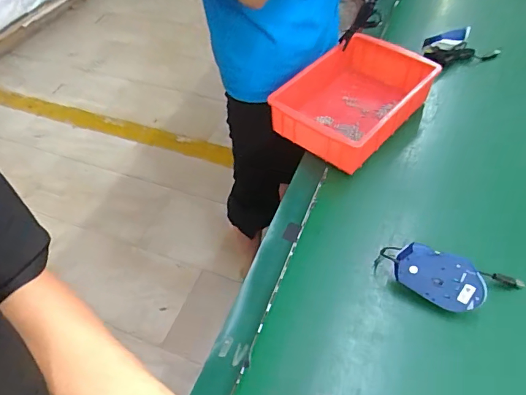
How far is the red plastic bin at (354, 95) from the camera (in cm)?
80.1
